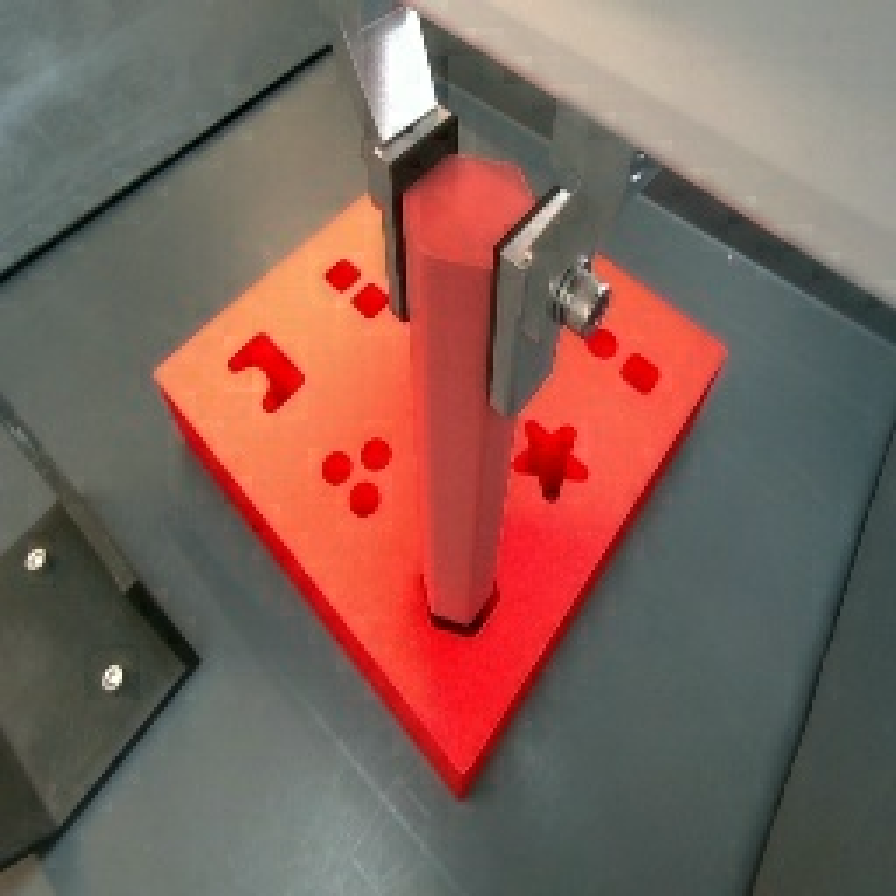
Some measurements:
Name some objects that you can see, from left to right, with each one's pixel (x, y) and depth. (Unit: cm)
1. black metal plate: [89, 659]; 27.4 cm
2. red board with holes: [295, 397]; 29.1 cm

